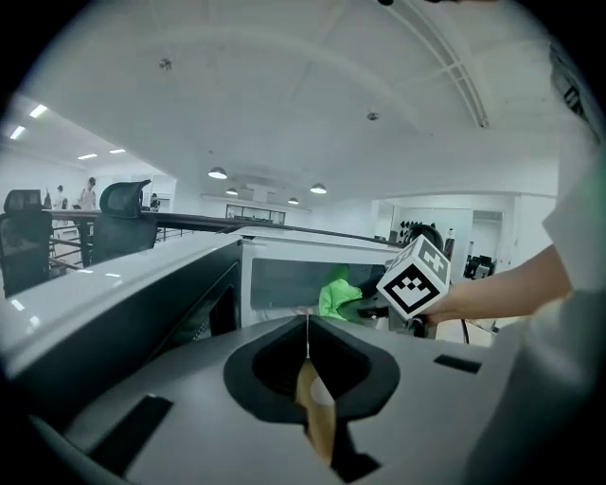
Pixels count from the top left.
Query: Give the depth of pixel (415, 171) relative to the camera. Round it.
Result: 256 cm
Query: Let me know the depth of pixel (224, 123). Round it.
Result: 248 cm
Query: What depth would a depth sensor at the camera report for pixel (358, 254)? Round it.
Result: 24 cm
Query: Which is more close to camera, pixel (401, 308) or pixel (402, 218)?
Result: pixel (401, 308)
